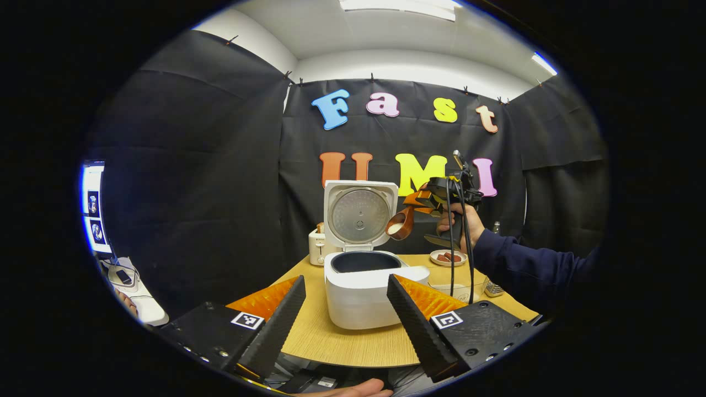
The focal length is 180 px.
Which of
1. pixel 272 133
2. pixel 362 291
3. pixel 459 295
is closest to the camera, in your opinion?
pixel 362 291

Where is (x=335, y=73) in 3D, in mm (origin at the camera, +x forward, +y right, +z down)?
(1007, -123, -1111)

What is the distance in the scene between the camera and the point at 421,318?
0.07 m

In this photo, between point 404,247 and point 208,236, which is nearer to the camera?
point 208,236

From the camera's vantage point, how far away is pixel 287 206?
993 millimetres

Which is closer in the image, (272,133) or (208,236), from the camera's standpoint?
(208,236)

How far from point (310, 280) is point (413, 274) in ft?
1.28

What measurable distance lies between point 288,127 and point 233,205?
639 millimetres

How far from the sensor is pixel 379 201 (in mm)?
523

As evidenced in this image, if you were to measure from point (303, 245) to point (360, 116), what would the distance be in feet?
3.16

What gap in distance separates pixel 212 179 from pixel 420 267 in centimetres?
81.3

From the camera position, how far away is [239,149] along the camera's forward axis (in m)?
0.68

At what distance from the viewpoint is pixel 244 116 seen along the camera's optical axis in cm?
66.9

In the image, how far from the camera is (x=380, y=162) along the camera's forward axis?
96.5 centimetres

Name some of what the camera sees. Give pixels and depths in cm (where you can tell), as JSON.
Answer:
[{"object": "raised lid", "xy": [358, 215], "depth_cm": 53.1}, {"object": "open pot", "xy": [365, 261], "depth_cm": 50.8}, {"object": "bench", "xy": [353, 344]}, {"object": "rice cooker", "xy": [364, 289], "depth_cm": 25.9}]

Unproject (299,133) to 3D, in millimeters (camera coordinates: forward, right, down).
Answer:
(978, -319, -469)

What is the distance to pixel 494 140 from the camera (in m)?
0.81

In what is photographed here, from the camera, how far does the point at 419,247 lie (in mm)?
927
